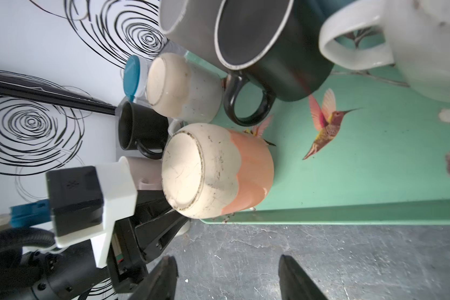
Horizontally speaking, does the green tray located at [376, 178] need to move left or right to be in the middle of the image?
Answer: Left.
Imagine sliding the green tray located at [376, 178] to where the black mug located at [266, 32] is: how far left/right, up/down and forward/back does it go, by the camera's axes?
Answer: Left 4.1 inches / up 4.0 inches / back 1.2 inches.
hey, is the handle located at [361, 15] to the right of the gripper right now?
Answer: Yes.
